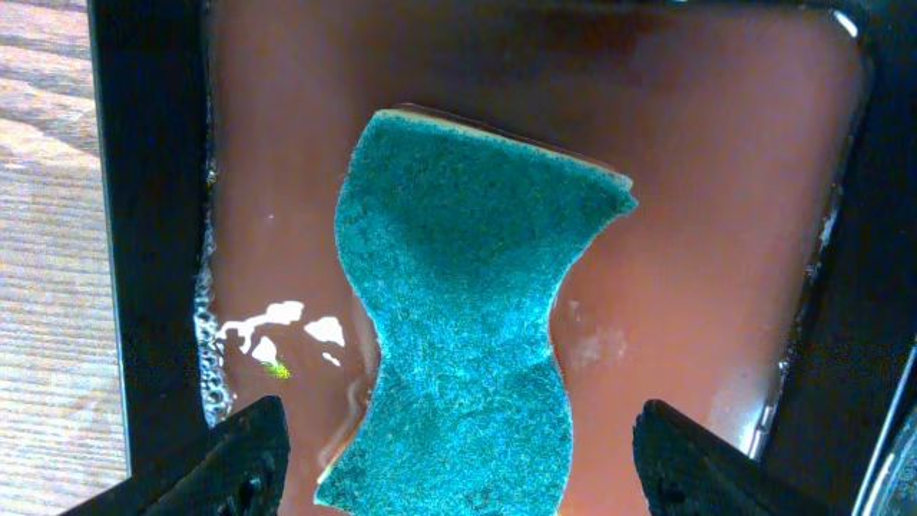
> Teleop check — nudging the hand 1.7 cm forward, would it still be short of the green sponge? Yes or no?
yes
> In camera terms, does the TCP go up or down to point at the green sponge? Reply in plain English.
Needs to go up.
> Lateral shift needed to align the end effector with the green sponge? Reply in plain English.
Probably 0.4 cm to the right.
